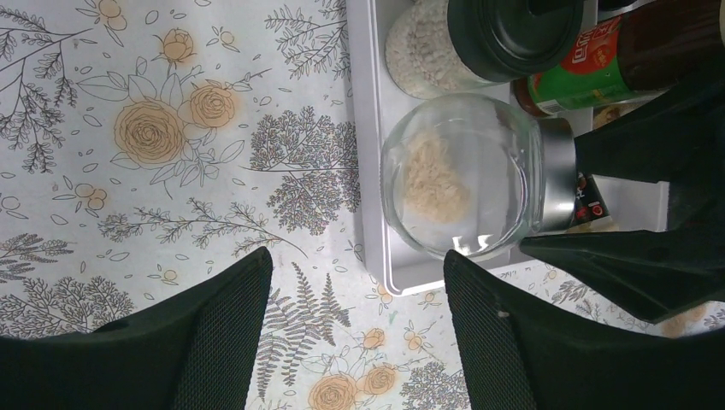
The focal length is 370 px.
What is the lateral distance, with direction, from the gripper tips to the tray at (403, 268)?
Right: 1.3 in
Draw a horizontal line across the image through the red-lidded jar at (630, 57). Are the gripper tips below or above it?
Below
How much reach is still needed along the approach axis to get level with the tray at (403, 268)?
Roughly 2.8 in
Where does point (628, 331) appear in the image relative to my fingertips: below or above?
Below
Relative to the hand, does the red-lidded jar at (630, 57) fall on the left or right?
Right
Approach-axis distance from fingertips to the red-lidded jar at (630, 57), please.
Roughly 4.4 in
